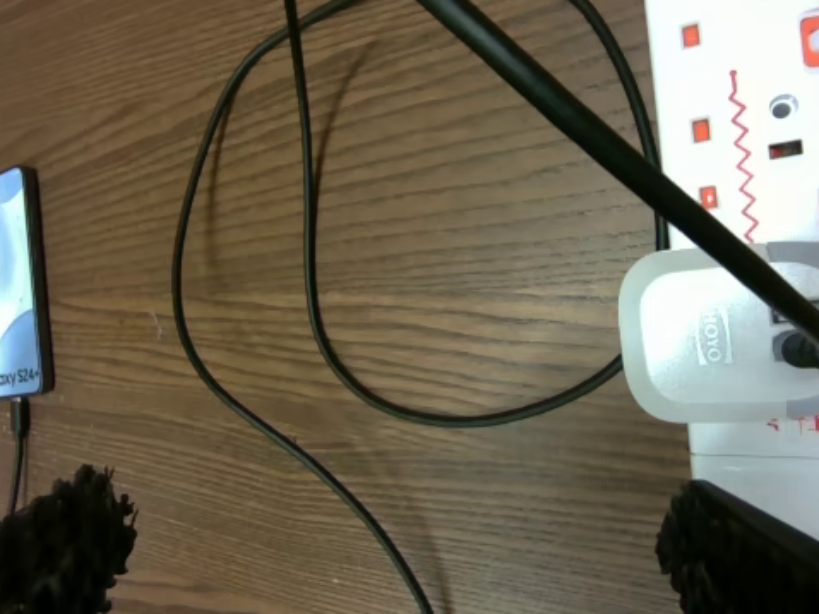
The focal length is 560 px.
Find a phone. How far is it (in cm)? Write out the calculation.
Pixel: (4, 201)
Edge pixels: (1, 173), (19, 395)
Size in the image = sqrt((19 - 1)^2 + (395 - 173)^2) = 223 px
Physical size ≈ 15.7 cm
Distance from the camera = focal length * physical size / size in the image = 560 * 15.7 / 223 = 39.4 cm
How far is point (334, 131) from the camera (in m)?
0.274
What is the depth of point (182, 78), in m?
0.323
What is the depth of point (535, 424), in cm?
22.9
